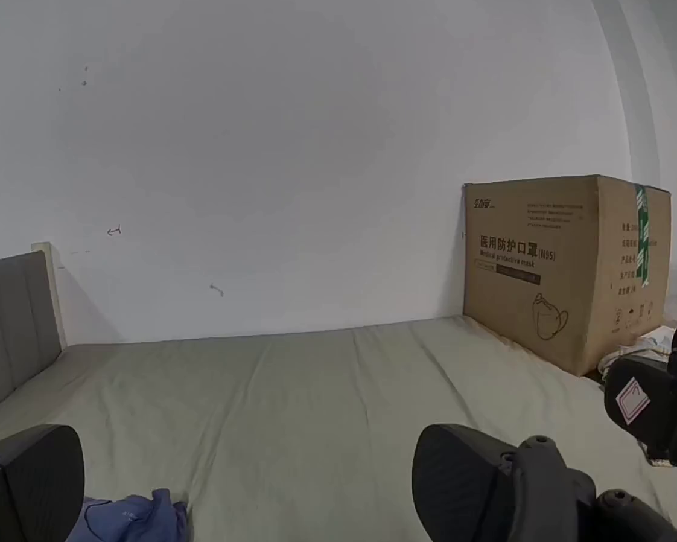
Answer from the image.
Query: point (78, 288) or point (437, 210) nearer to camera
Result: point (78, 288)
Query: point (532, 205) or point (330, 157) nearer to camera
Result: point (532, 205)
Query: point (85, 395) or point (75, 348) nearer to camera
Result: point (85, 395)
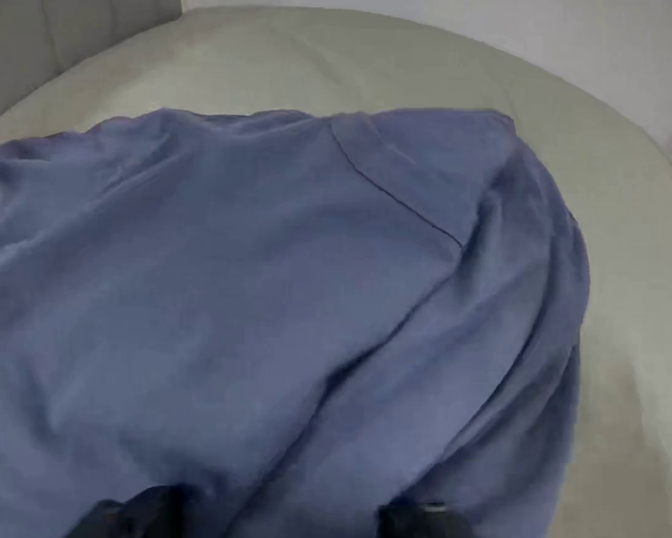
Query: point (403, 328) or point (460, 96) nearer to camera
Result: point (403, 328)
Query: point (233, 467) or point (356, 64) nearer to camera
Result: point (233, 467)
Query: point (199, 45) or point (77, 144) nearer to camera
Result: point (77, 144)
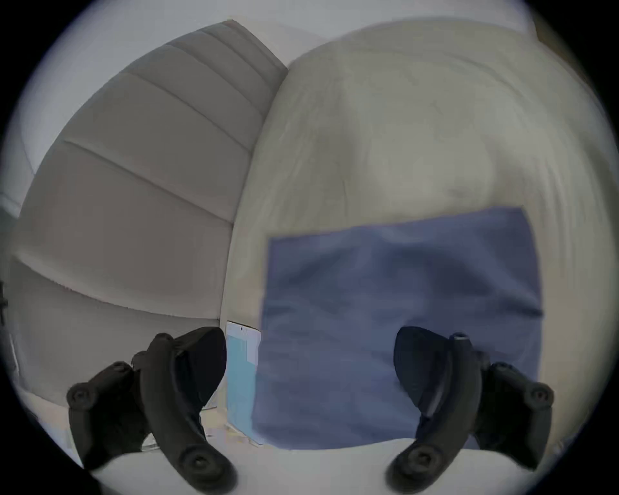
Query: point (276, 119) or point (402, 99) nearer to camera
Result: point (402, 99)
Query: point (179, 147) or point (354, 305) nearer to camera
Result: point (354, 305)
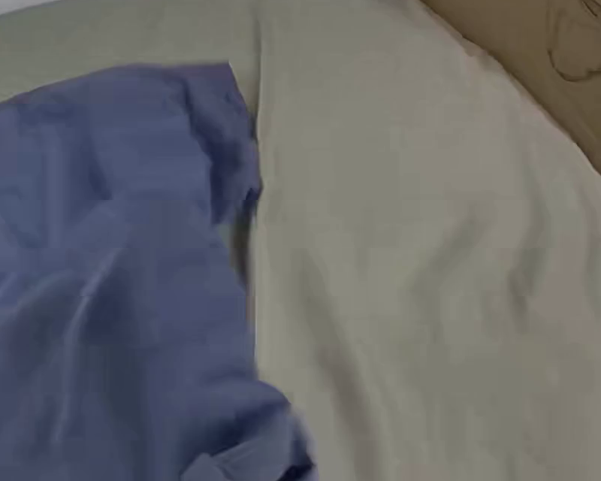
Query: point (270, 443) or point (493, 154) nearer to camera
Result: point (270, 443)
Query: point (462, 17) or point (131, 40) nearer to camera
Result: point (131, 40)
